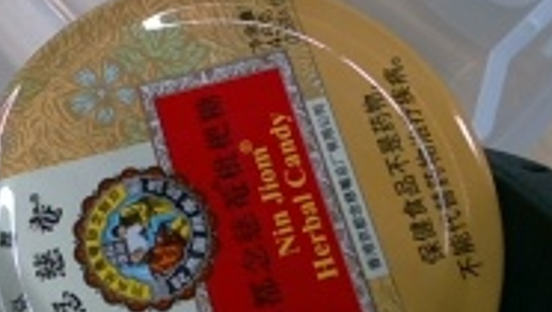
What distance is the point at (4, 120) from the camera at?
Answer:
Its depth is about 71 mm.
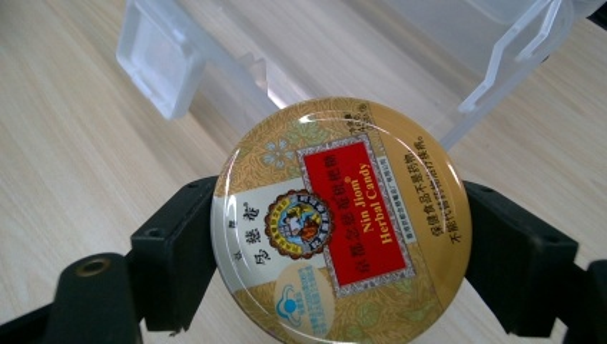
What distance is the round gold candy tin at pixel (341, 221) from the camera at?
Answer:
Its depth is about 72 mm.
